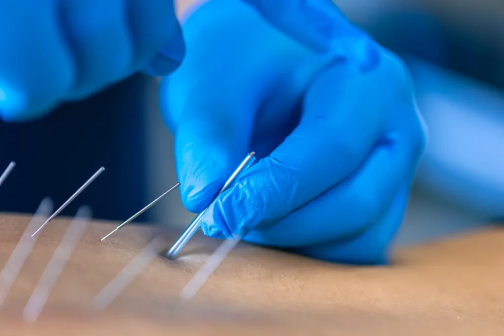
straight-line distance the metal needle shaft at column 198, row 218 to the acupuncture needle at column 57, row 264: 3.9 cm.
camera range to the metal needle shaft at column 198, row 218: 16.2 cm.
